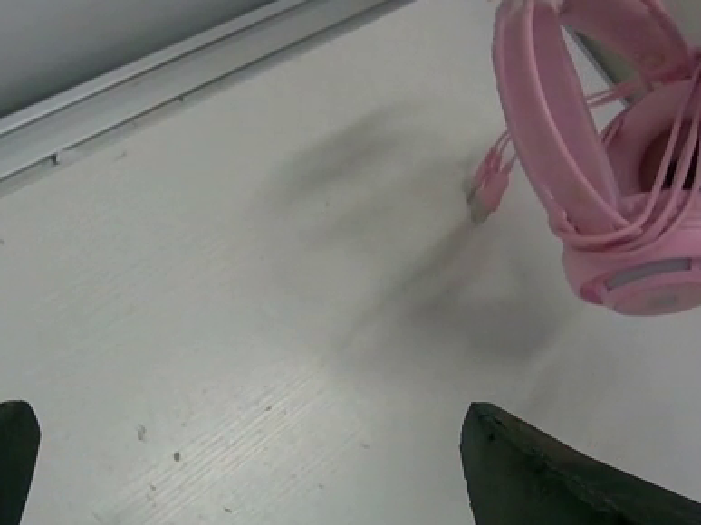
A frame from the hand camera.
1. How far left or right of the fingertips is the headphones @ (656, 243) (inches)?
8.3in right
